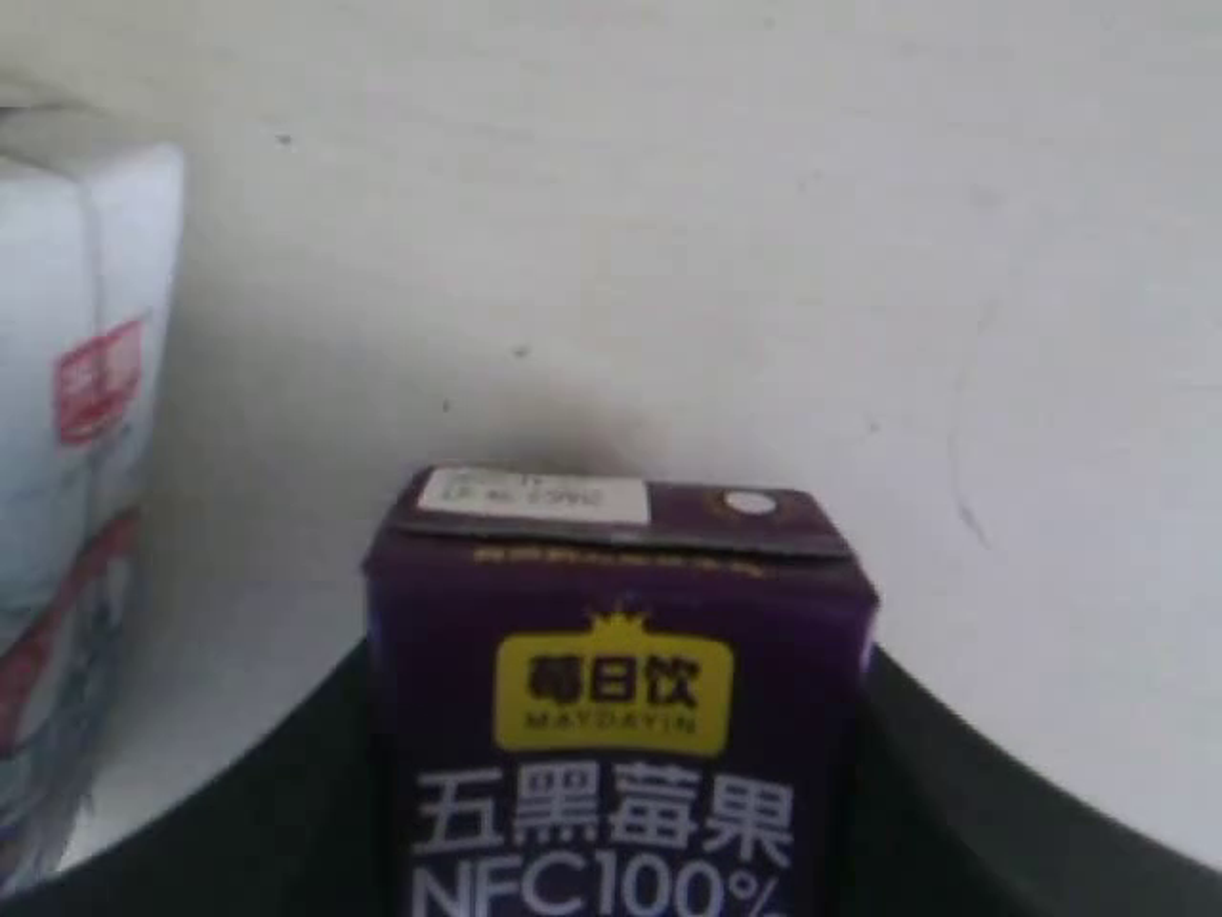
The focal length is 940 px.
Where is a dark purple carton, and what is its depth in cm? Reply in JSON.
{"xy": [621, 747], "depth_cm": 8.8}
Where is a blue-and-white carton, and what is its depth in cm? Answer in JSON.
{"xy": [77, 480], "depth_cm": 9.4}
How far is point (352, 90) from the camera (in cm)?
10.8
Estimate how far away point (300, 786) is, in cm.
7.7
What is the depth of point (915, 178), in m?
0.113
